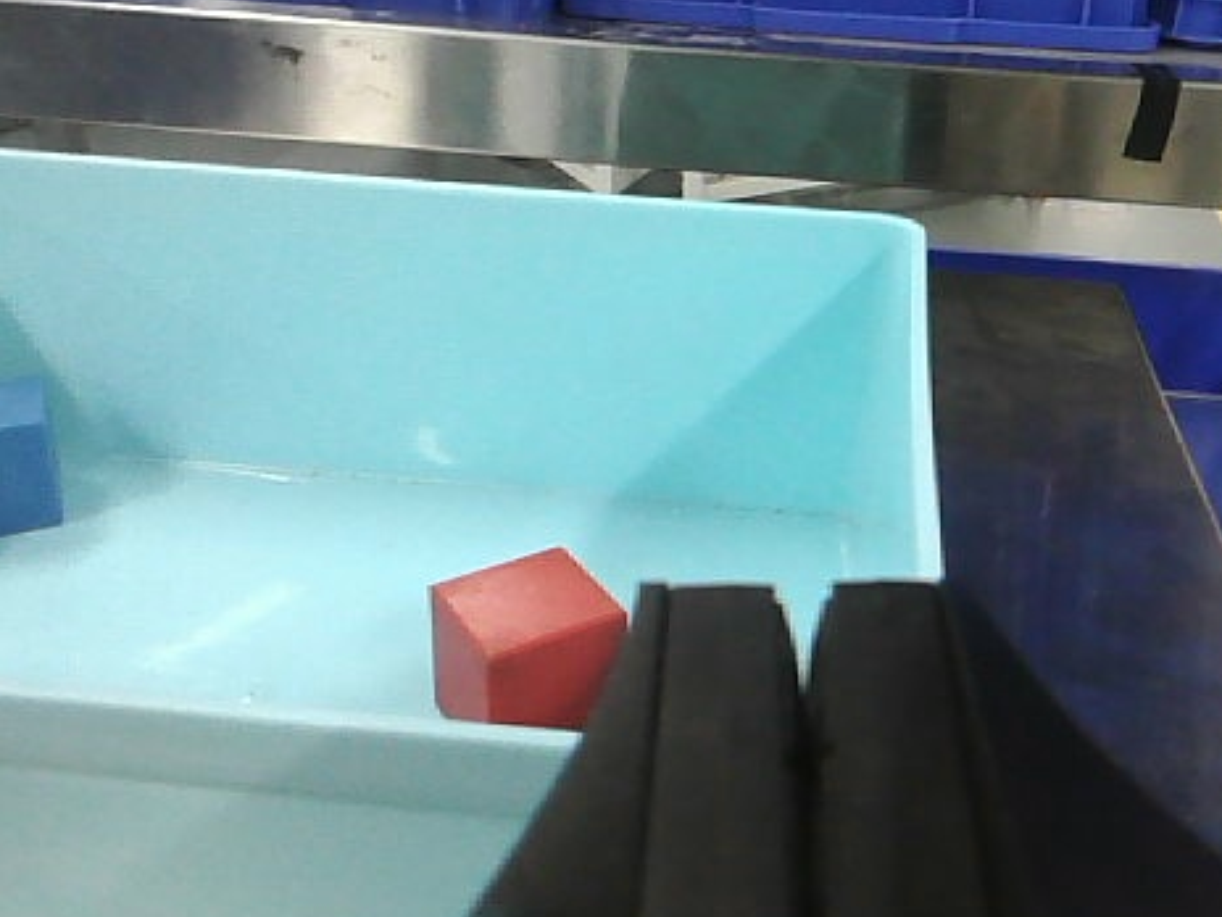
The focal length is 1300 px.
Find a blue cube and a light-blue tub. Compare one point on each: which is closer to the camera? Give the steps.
Blue cube: at (3, 449), depth ≈ 37.3 cm
Light-blue tub: at (338, 396), depth ≈ 41.2 cm
Comparison: 37.3 < 41.2
Closer: blue cube
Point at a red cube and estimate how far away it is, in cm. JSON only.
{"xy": [530, 633], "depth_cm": 29.4}
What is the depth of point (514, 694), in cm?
29.1
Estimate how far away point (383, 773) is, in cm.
18.1
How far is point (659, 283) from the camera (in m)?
0.391
